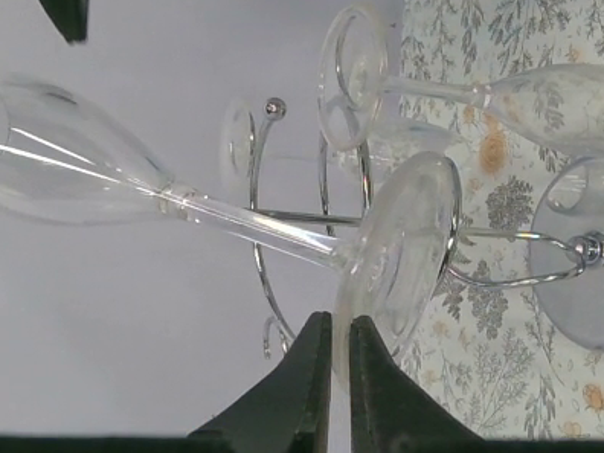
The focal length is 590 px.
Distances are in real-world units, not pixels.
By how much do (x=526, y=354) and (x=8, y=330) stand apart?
48.6 cm

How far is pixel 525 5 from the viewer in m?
0.517

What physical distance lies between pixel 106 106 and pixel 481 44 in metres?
0.379

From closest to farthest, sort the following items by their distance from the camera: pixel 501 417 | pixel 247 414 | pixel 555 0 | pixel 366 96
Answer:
pixel 247 414, pixel 366 96, pixel 555 0, pixel 501 417

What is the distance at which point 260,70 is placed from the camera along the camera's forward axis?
0.677 m

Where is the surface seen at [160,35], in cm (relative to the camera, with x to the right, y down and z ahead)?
(-14.5, -19.8, 63.8)

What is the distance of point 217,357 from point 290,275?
0.405 ft

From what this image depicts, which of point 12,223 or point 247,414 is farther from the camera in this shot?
point 12,223

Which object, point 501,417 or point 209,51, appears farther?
point 209,51

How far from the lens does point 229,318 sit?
66.8 cm

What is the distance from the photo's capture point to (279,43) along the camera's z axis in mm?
686

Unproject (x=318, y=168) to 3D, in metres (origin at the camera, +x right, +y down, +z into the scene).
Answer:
(0.020, -0.067, 0.694)

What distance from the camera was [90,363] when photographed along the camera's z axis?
0.617 m

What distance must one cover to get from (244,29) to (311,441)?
2.128 feet

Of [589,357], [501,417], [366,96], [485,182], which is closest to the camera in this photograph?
[366,96]

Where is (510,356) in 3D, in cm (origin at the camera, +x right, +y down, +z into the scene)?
(18.7, 11.6, 51.5)

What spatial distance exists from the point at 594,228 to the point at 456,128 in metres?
0.225

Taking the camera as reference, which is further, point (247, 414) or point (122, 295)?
point (122, 295)

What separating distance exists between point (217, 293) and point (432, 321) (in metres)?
0.238

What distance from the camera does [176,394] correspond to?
2.124 ft

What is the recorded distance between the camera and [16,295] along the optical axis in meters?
0.592

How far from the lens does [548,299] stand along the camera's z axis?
44.7cm

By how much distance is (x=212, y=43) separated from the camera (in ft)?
2.160
